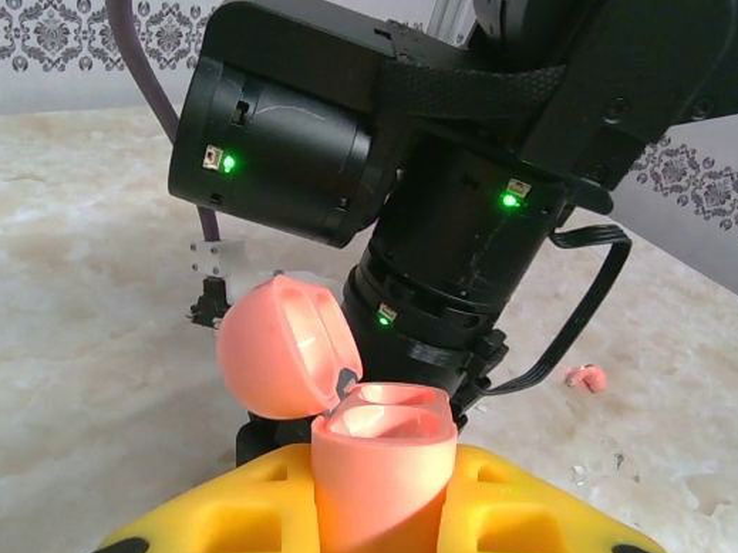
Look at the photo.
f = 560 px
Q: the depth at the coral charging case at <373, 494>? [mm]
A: 73 mm
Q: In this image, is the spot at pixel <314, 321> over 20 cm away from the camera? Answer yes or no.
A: no
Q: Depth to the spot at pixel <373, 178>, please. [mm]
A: 164 mm
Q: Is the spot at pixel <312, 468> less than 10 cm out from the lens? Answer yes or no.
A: yes
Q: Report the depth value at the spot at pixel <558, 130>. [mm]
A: 139 mm
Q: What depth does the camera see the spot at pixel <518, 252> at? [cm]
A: 18.1 cm
